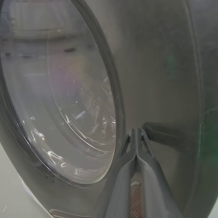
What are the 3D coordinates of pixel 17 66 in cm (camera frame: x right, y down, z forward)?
(-15.8, -7.4, 27.8)

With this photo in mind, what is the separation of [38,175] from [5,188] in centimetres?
45.0

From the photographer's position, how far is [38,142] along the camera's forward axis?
323 millimetres

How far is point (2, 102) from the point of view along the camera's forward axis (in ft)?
1.006

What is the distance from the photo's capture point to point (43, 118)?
0.321 metres

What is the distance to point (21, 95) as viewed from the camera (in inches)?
12.03

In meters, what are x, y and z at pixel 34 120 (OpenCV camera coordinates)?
(-0.148, 0.023, 0.320)

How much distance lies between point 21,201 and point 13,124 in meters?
0.427

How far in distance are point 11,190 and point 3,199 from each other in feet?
0.118

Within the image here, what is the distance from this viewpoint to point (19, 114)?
318 mm

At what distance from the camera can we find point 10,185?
2.112 feet

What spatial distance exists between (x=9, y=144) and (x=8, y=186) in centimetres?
44.2

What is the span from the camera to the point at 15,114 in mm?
317

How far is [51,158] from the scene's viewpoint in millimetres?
313
